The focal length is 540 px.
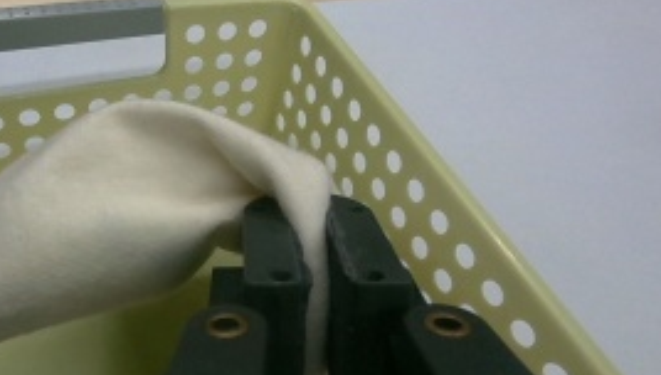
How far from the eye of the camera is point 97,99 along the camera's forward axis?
231mm

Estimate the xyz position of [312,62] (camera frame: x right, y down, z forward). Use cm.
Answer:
(-0.9, -5.6, 24.6)

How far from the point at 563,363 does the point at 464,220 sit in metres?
0.051

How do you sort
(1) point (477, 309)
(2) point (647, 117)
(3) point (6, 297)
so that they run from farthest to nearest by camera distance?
(2) point (647, 117), (1) point (477, 309), (3) point (6, 297)

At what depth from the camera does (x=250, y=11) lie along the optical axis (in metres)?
0.241

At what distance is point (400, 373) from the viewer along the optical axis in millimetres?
75

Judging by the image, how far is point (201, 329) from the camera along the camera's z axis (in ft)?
0.222

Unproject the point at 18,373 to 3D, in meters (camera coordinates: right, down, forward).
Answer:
(-0.116, 0.069, 0.183)

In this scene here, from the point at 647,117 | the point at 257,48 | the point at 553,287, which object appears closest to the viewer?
the point at 257,48

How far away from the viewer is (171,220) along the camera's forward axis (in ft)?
0.364

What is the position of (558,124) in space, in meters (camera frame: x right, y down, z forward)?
(0.152, -0.042, 0.385)

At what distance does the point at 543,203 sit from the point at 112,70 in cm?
26.4

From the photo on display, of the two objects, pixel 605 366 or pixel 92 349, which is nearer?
pixel 605 366

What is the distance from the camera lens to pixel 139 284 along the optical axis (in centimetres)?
11.5

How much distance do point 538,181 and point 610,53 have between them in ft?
0.656

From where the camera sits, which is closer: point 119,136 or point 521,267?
point 119,136

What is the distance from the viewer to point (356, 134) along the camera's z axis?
0.227 m

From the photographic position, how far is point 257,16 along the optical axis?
0.244 meters

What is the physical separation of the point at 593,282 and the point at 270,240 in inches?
9.98

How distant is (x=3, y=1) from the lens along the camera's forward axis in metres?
0.358

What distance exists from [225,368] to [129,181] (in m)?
0.065

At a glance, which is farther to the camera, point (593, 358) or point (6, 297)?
point (593, 358)
